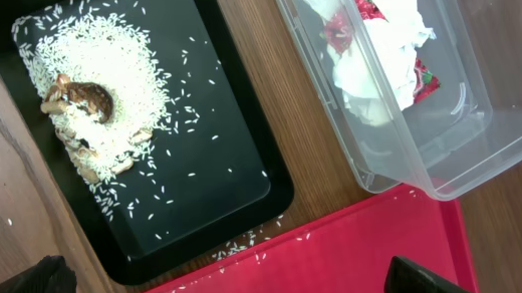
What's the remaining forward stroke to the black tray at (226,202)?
21.4cm
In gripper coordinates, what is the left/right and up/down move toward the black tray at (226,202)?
left by 0.4cm, then down by 11.8cm
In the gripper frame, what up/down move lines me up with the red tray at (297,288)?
down by 22.0cm
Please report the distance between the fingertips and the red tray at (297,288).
30.2cm
